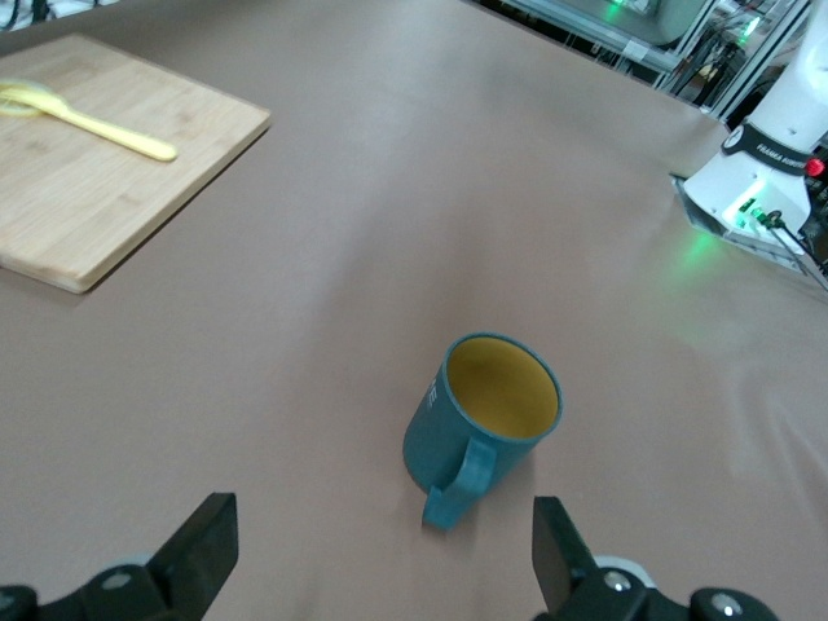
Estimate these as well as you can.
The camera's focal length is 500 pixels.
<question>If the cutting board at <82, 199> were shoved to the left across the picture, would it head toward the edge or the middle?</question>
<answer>The edge.</answer>
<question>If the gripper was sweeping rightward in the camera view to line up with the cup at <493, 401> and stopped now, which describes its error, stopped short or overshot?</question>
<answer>Stopped short.</answer>
